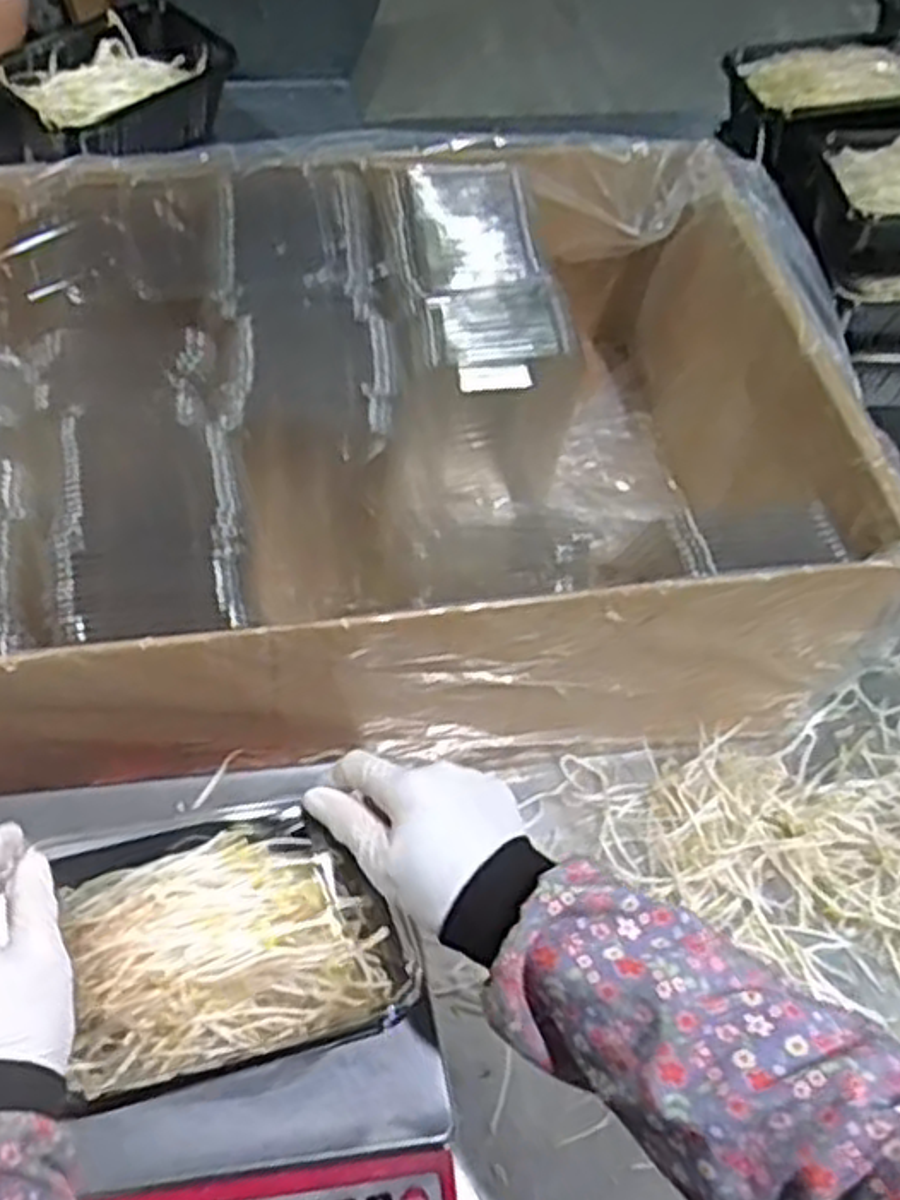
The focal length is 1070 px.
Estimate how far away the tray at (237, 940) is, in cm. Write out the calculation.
Endpoints: (68, 1076), (414, 975)
Real span ≈ 17.4 cm
Span in pixels = √((414 - 68)² + (1076 - 975)²) = 360 px
Depth = focal length × real span / span in pixels = 1070 × 17.4 / 360 = 51.7 cm
